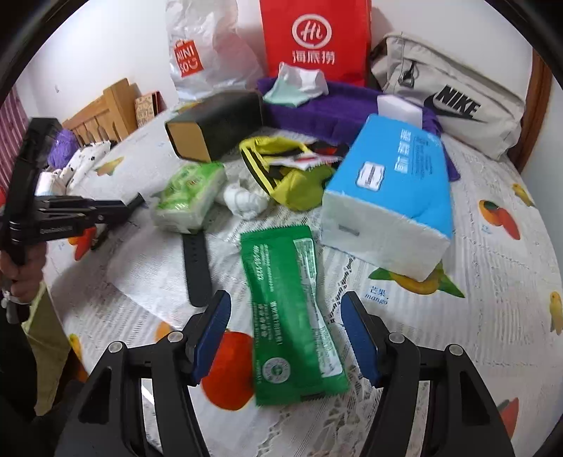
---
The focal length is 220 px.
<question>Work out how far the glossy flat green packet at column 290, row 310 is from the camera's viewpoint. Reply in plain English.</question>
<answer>The range from the camera to the glossy flat green packet at column 290, row 310 is 13.2 centimeters.</answer>
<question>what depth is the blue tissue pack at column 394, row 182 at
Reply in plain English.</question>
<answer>From the viewpoint of this photo, the blue tissue pack at column 394, row 182 is 12.4 centimeters away.</answer>
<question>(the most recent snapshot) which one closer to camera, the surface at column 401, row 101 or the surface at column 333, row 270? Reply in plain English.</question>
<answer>Of the surface at column 401, row 101 and the surface at column 333, row 270, the shallower in depth is the surface at column 333, row 270.</answer>
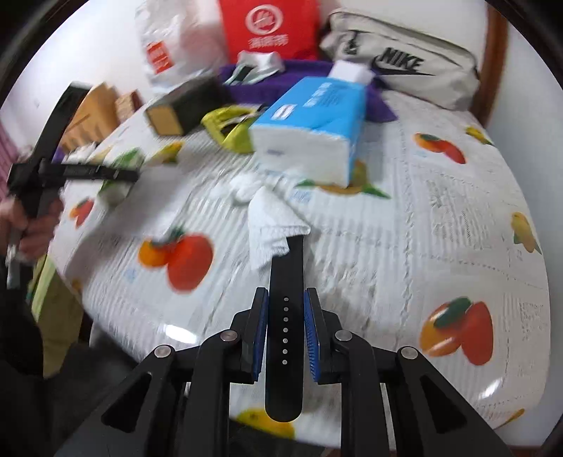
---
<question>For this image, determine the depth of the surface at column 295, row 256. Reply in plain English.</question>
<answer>From the lens, the surface at column 295, row 256 is about 14.7 centimeters away.</answer>
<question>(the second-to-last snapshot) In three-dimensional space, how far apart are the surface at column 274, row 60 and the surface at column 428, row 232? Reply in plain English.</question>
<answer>The 3D distance between the surface at column 274, row 60 and the surface at column 428, row 232 comes to 50.8 centimeters.</answer>
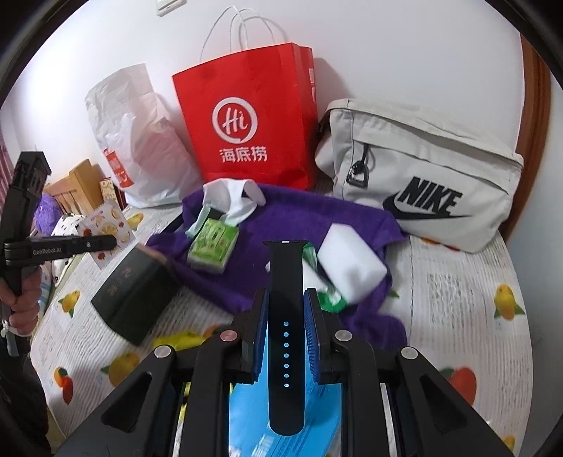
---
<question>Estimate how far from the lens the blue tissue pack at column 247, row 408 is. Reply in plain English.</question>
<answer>From the viewpoint of this photo, the blue tissue pack at column 247, row 408 is 12.2 centimeters away.</answer>
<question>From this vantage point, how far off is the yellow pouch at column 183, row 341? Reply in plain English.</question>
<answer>From where the picture was taken, the yellow pouch at column 183, row 341 is about 21.8 centimeters away.</answer>
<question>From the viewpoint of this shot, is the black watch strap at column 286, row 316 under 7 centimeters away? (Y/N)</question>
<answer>N</answer>
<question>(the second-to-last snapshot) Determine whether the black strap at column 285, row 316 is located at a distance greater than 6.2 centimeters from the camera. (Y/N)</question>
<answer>Y</answer>
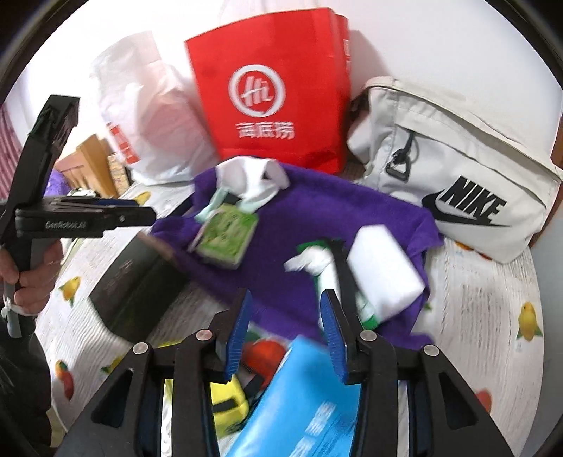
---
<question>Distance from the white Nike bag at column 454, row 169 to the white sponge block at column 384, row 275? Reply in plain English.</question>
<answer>The Euclidean distance from the white sponge block at column 384, row 275 to the white Nike bag at column 454, row 169 measures 15.6 centimeters.</answer>
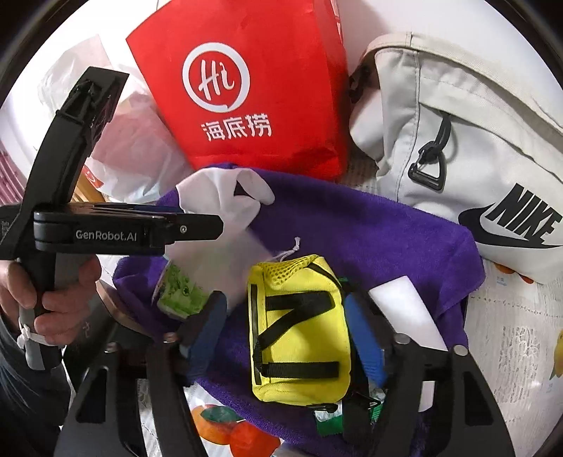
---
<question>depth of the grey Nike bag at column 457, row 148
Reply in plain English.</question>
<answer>Relative to the camera, the grey Nike bag at column 457, row 148 sits at a depth of 11.6 centimeters.</answer>
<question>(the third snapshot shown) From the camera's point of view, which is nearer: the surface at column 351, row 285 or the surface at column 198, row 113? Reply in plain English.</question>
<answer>For the surface at column 351, row 285 versus the surface at column 198, row 113, closer to the camera is the surface at column 351, row 285.</answer>
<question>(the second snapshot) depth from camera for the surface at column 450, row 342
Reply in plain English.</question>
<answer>The image puts the surface at column 450, row 342 at a depth of 10.8 centimeters.</answer>
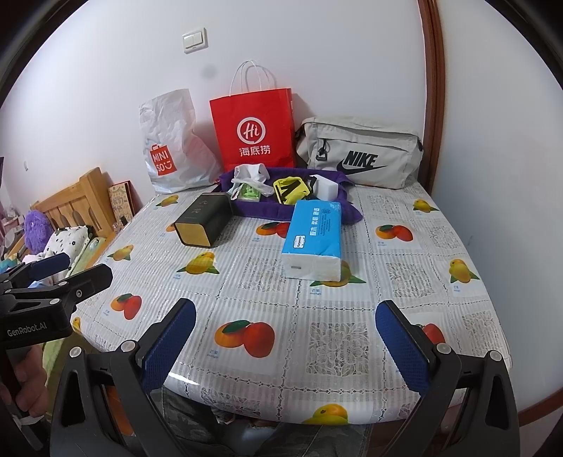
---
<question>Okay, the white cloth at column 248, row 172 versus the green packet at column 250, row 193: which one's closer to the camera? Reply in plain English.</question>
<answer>Between the white cloth at column 248, row 172 and the green packet at column 250, row 193, the one more in the foreground is the green packet.</answer>
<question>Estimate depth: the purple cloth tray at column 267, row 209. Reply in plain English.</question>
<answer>The distance between the camera and the purple cloth tray at column 267, row 209 comes out to 47.3 centimeters.</answer>
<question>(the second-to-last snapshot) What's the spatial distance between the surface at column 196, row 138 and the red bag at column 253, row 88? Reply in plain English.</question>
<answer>Measured in 3D, the distance from the surface at column 196, row 138 to the red bag at column 253, row 88 is 12.0 centimeters.</answer>
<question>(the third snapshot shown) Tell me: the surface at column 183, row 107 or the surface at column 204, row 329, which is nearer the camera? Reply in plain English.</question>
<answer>Checking the surface at column 183, row 107 against the surface at column 204, row 329, the one with less depth is the surface at column 204, row 329.</answer>
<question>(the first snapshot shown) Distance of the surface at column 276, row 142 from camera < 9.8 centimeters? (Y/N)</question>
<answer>N</answer>
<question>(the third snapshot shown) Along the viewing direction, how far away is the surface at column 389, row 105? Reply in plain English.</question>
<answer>The depth at the surface at column 389, row 105 is 23.2 centimeters.</answer>
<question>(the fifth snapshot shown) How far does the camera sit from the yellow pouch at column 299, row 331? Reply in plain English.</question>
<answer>Relative to the camera, the yellow pouch at column 299, row 331 sits at a depth of 13.2 centimeters.</answer>
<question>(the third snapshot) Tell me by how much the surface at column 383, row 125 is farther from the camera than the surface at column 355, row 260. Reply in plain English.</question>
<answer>From the viewpoint, the surface at column 383, row 125 is farther than the surface at column 355, row 260 by approximately 3.2 centimeters.</answer>
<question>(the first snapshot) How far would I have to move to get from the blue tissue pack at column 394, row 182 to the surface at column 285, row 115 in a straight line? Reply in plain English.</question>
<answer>The distance of the blue tissue pack at column 394, row 182 from the surface at column 285, row 115 is about 21.6 centimeters.</answer>
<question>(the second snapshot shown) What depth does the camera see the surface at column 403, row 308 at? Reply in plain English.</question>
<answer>Along the camera's viewing axis, the surface at column 403, row 308 is 12.8 centimeters out.</answer>
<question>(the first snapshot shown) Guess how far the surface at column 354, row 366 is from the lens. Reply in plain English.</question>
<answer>The surface at column 354, row 366 lies at roughly 11.3 centimeters from the camera.</answer>
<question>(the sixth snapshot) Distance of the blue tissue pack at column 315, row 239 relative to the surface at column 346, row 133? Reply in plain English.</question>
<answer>A string stretched from the surface at column 346, row 133 to the blue tissue pack at column 315, row 239 would measure 37.9 centimeters.</answer>
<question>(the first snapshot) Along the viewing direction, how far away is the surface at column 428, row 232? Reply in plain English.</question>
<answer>From the lens, the surface at column 428, row 232 is about 10.8 centimeters away.</answer>
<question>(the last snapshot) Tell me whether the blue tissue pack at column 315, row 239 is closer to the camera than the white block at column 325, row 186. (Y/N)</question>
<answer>Y</answer>
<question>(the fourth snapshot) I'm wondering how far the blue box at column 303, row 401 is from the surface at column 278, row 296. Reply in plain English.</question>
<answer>In the real scene, the surface at column 278, row 296 and the blue box at column 303, row 401 are separated by 12.2 centimeters, point to point.</answer>
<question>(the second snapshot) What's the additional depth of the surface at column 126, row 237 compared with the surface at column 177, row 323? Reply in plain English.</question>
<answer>From the camera, the surface at column 126, row 237 is more distant than the surface at column 177, row 323 by 4.9 centimeters.</answer>
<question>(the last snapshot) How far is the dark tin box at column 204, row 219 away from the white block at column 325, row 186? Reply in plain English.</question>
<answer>The distance of the dark tin box at column 204, row 219 from the white block at column 325, row 186 is about 26.9 centimeters.</answer>
